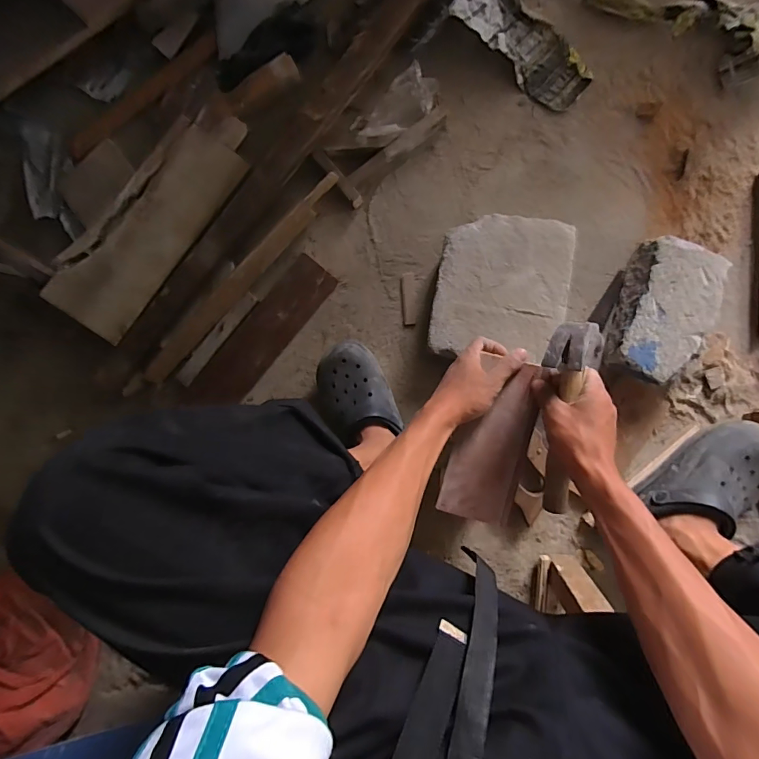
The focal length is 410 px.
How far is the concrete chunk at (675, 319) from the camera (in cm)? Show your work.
Edges: (691, 242), (645, 381)
Physical span: about 22.5 cm
Apparent span = sqrt((691 - 645)^2 + (381 - 242)^2) = 146 px
Distance from the camera = focal length * physical span / apparent span = 410 * 22.5 / 146 = 63.2 cm
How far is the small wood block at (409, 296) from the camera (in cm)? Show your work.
Edges: (408, 272), (408, 327)
Physical span: about 9.7 cm
Apparent span = 327 - 272 = 55 px
Distance from the camera = focal length * physical span / apparent span = 410 * 9.7 / 55 = 72.3 cm
